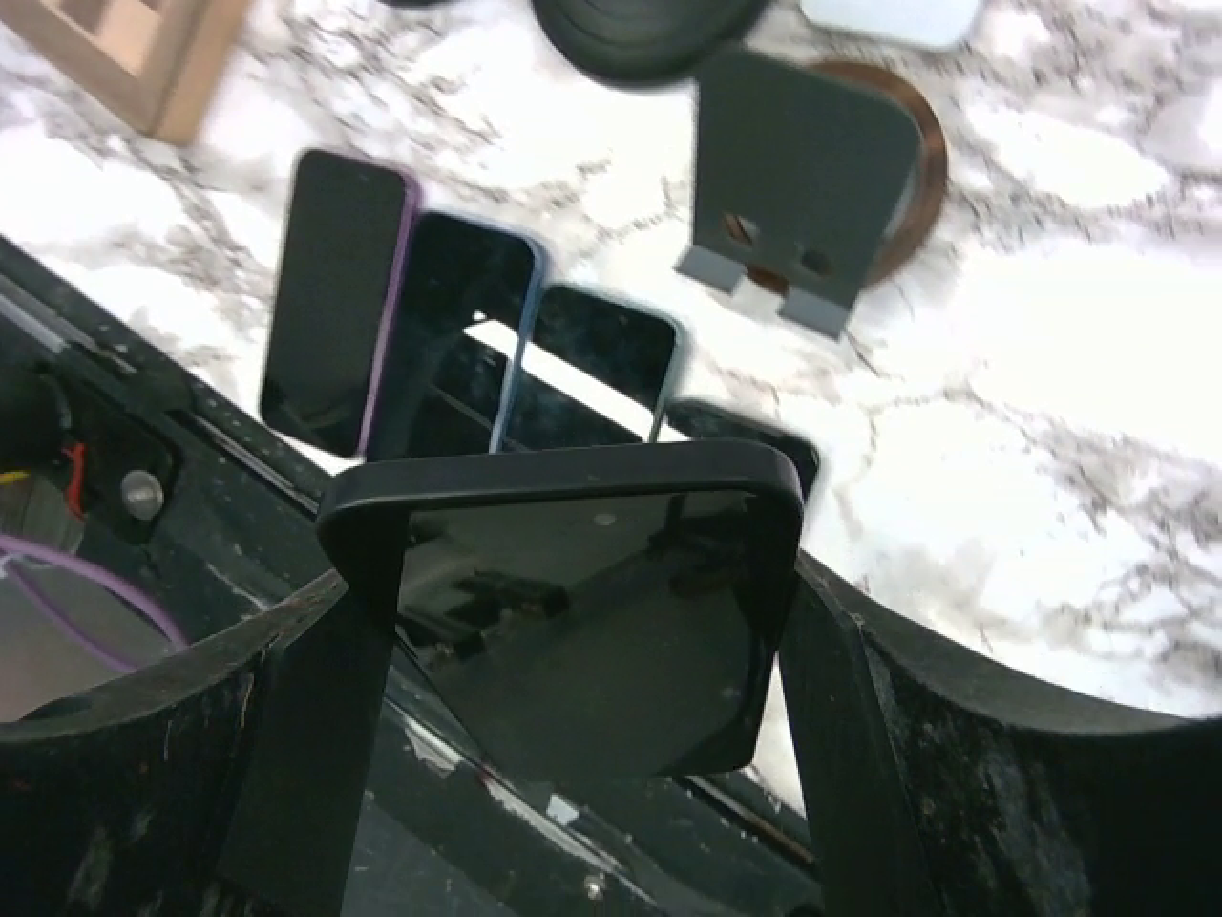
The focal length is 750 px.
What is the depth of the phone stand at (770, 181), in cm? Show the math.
True size: about 6.6 cm
Opposite edges: (697, 152), (889, 228)
Apparent size = sqrt((889 - 697)^2 + (228 - 152)^2) = 206 px
Distance = focal length * true size / apparent size = 750 * 6.6 / 206 = 24.0 cm
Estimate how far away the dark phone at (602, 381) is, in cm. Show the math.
True size: about 6.8 cm
Opposite edges: (523, 361), (664, 398)
Apparent size = sqrt((664 - 523)^2 + (398 - 361)^2) = 146 px
Distance = focal length * true size / apparent size = 750 * 6.8 / 146 = 34.9 cm
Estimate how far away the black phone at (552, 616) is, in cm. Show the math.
True size: about 6.7 cm
Opposite edges: (402, 626), (790, 601)
Apparent size = sqrt((790 - 402)^2 + (626 - 601)^2) = 389 px
Distance = focal length * true size / apparent size = 750 * 6.7 / 389 = 12.9 cm
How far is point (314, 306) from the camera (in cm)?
38.1
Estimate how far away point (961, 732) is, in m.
0.064
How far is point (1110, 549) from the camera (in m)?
0.293
